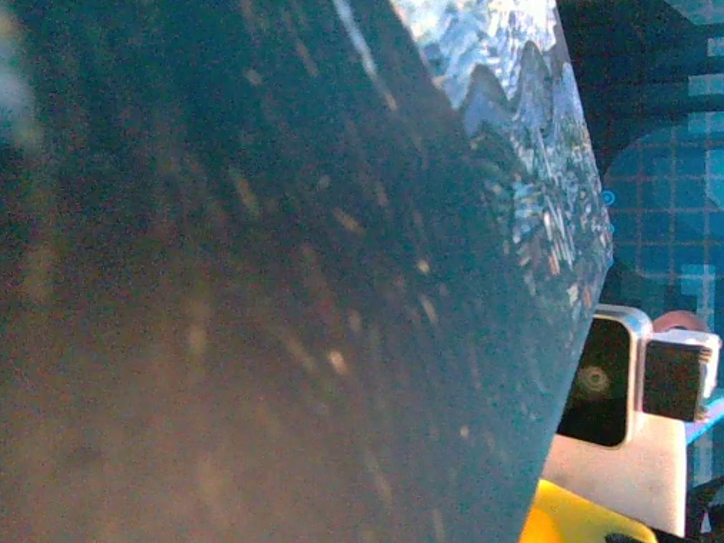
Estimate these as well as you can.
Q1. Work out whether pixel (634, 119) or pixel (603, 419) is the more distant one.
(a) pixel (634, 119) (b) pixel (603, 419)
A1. (a) pixel (634, 119)

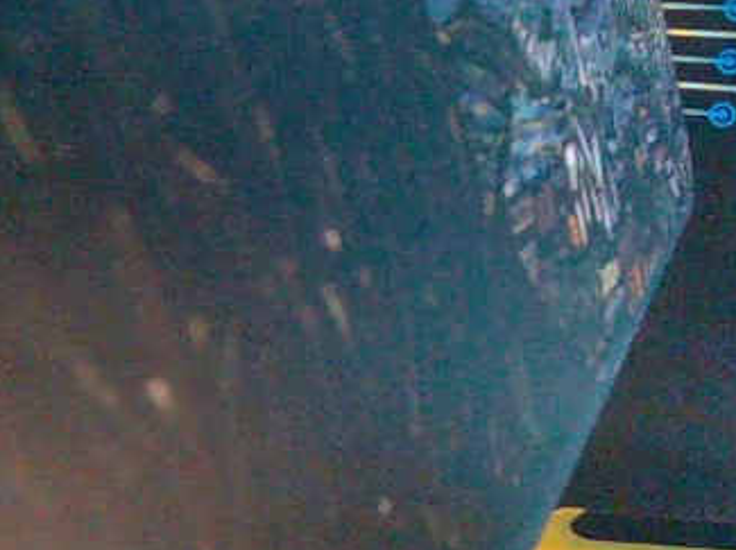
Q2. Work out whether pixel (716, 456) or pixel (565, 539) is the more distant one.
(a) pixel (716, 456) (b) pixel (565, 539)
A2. (a) pixel (716, 456)

